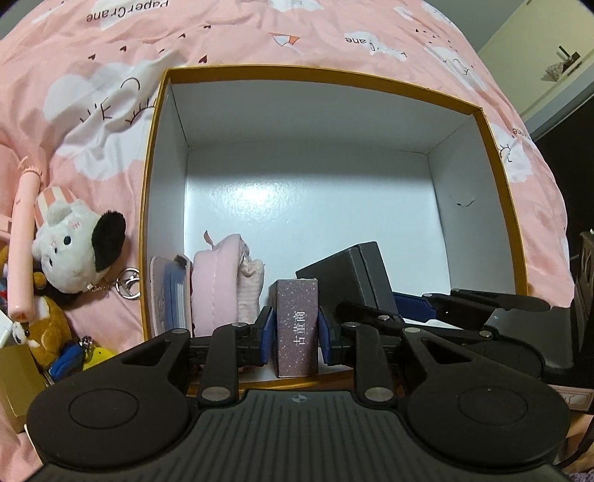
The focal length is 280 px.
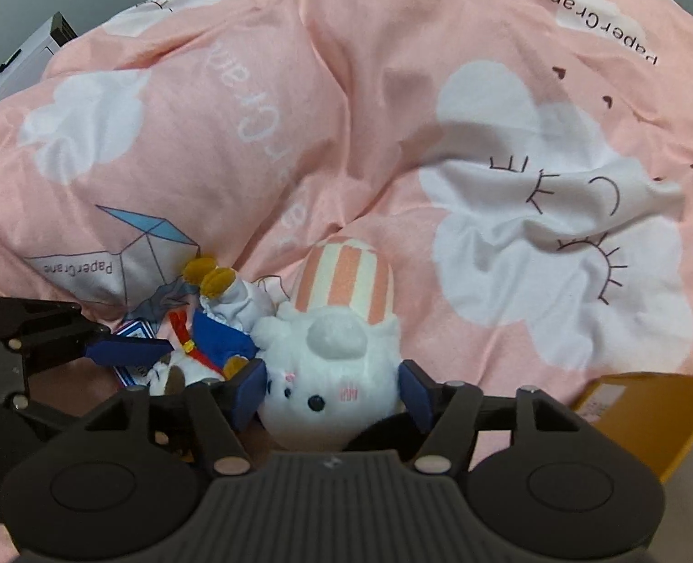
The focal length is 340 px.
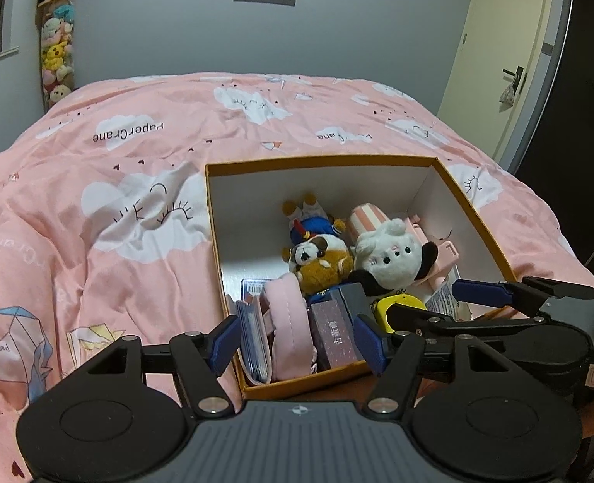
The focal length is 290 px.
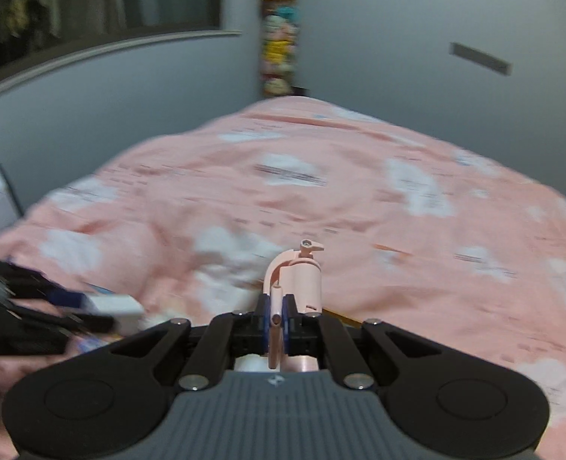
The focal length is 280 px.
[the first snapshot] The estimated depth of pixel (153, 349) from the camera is 8.0 centimetres.
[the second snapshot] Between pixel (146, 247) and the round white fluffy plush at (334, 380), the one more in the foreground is the round white fluffy plush at (334, 380).
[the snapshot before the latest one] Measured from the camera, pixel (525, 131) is 141.3 centimetres away.
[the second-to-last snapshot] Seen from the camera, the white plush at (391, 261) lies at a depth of 30.7 centimetres.
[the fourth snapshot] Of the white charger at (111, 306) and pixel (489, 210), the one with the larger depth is pixel (489, 210).
